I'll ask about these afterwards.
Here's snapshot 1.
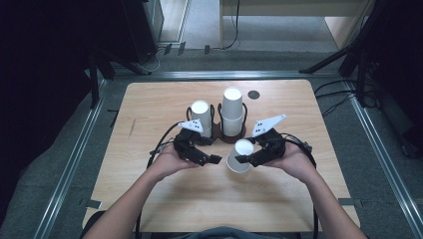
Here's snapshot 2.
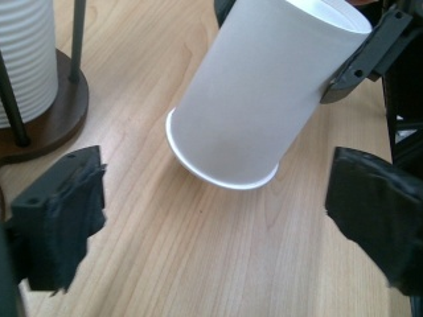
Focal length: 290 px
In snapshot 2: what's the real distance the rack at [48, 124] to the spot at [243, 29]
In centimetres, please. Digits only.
13.6
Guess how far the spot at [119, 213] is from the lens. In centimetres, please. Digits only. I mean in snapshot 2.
17.9
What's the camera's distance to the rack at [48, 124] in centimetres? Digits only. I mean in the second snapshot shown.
17.9
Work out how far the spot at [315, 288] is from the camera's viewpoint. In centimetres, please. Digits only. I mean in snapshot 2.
20.8
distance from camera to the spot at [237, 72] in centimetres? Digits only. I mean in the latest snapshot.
13.8
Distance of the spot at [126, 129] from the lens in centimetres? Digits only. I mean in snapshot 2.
21.4
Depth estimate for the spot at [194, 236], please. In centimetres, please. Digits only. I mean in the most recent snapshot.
19.2
